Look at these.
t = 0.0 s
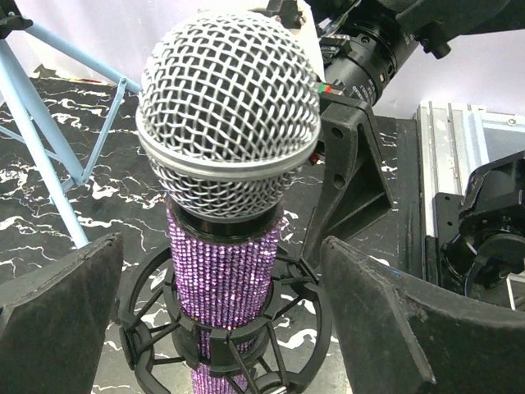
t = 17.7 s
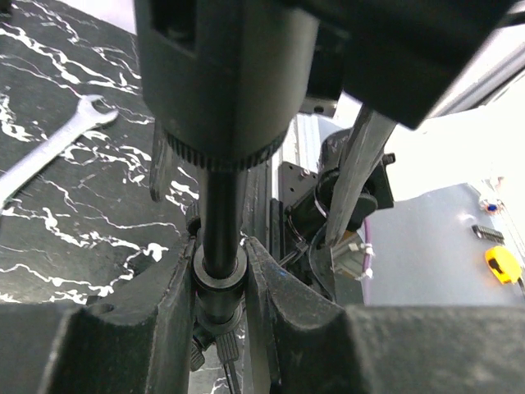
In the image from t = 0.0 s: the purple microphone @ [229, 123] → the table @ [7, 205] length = 54.8 cm
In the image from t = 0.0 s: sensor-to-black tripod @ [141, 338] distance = 14.9 cm
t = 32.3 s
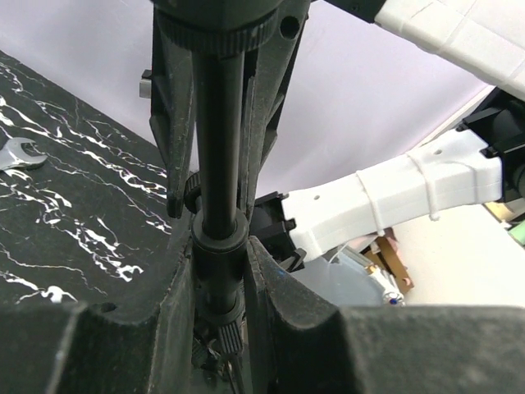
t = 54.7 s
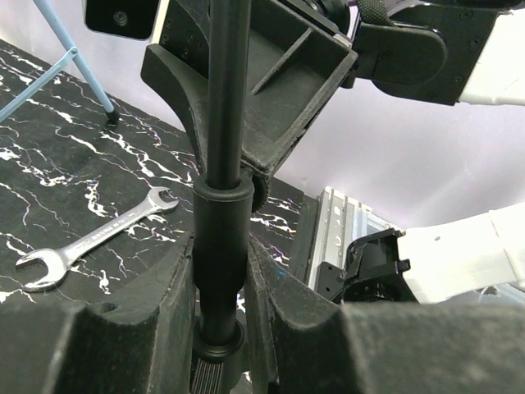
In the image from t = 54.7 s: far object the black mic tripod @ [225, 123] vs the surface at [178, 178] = the surface at [178, 178]
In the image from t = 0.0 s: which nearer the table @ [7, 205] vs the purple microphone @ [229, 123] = the purple microphone
